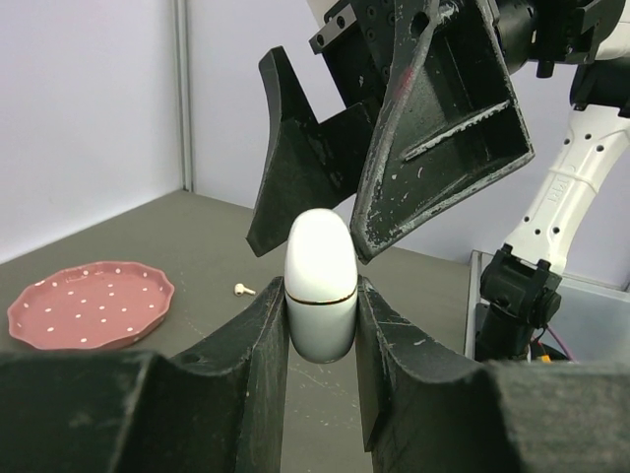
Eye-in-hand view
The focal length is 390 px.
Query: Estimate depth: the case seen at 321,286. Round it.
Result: 11 centimetres
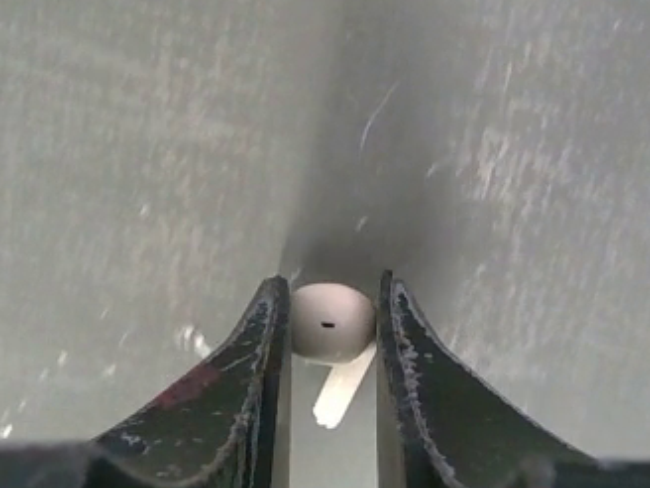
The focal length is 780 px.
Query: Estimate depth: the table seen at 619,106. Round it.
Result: 14 centimetres
